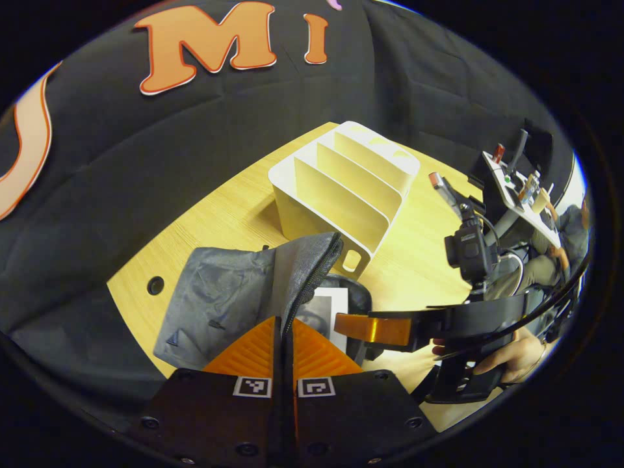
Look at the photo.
**Question:** So how far is the spot at (297, 135) from the spot at (208, 294) in m?
**Answer:** 0.726

**Question:** Check whether the distance from the camera to the spot at (208, 294) exceeds 0.5 meters. True or false?
**Answer:** False

**Question:** For the spot at (297, 135) and the spot at (153, 274), whose distance to the camera is larger?
**Answer:** spot at (297, 135)

**Question:** Is the camera more than 0.04 meters away from the spot at (229, 365)? True or false?
**Answer:** True

**Question:** Guess how far the spot at (242, 320) is from the lens. Report lengths in m.
**Answer:** 0.334

**Question:** At what distance from the camera does the spot at (153, 112) appear in m?
**Answer:** 0.240

**Question:** please estimate depth for the spot at (240, 357)
Report lengths in m.
**Answer:** 0.083

